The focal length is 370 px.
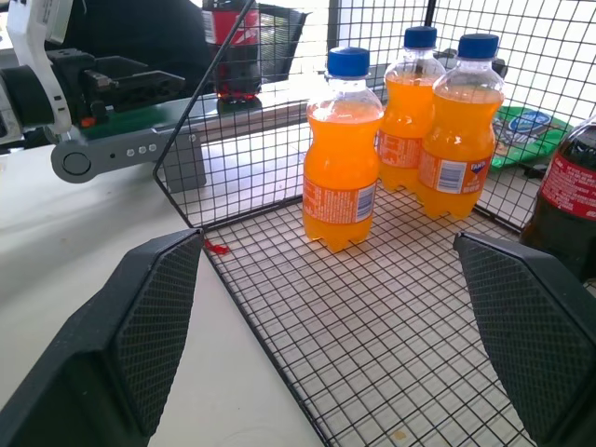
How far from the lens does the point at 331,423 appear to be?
0.20 meters

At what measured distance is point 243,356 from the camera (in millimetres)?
241

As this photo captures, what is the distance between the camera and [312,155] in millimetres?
287

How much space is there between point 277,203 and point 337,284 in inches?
5.15

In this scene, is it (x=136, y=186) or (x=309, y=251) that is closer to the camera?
(x=309, y=251)

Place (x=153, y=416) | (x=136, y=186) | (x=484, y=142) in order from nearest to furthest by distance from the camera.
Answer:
(x=153, y=416) → (x=484, y=142) → (x=136, y=186)

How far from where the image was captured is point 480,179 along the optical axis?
0.34 metres

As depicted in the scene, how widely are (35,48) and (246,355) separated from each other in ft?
0.91

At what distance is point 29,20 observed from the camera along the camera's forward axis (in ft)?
0.87

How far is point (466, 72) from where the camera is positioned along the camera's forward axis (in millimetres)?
304

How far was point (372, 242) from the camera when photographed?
1.104 feet

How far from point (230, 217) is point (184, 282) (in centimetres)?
28.8

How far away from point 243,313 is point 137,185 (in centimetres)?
25.2

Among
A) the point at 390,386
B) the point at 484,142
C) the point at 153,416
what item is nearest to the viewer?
the point at 153,416

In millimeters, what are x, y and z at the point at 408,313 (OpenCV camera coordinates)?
(82, 66, 265)

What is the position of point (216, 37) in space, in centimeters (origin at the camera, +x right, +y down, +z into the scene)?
(-8.8, -20.7, 41.2)

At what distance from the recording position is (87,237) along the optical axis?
1.177 ft

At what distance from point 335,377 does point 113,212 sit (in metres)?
0.30

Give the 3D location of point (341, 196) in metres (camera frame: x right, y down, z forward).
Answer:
(0.037, -0.020, 0.289)

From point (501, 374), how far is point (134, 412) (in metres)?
0.07

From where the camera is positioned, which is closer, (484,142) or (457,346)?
(457,346)

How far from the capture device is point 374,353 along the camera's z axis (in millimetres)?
239
